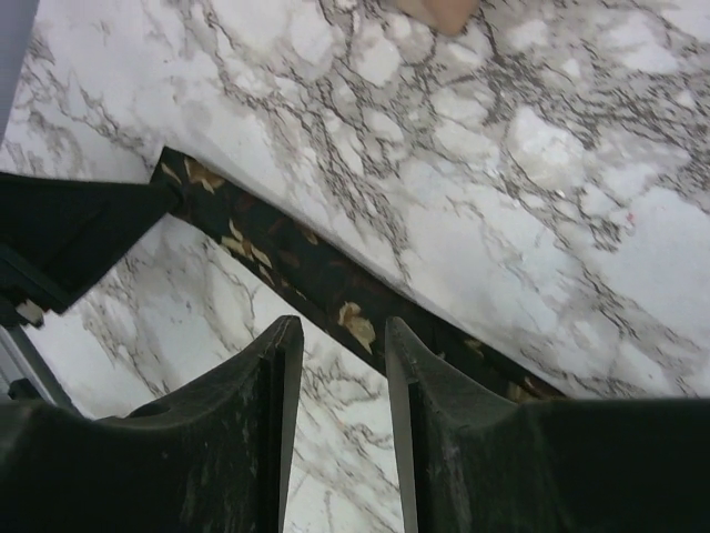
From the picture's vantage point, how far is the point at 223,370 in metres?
0.096

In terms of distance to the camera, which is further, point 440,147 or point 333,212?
point 333,212

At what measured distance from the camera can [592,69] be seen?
0.170 meters

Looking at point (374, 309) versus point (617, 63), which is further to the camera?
point (374, 309)

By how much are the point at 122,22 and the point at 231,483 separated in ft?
1.100

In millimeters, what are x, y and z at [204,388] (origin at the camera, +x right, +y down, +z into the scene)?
(-30, 23, 85)

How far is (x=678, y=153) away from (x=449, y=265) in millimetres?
97

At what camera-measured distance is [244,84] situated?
251mm

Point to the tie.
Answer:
(322,291)

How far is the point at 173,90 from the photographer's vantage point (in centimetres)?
27.8

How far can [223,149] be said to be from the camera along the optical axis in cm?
26.3

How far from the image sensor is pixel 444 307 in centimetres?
20.7

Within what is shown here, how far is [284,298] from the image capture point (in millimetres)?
246

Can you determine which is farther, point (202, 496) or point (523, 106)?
point (523, 106)

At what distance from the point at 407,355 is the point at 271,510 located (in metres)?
0.047

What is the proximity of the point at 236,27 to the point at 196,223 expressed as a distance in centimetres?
11.6

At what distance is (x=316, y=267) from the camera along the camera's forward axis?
0.228 meters

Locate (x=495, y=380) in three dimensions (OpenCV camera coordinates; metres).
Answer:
(0.061, 0.049, 0.194)
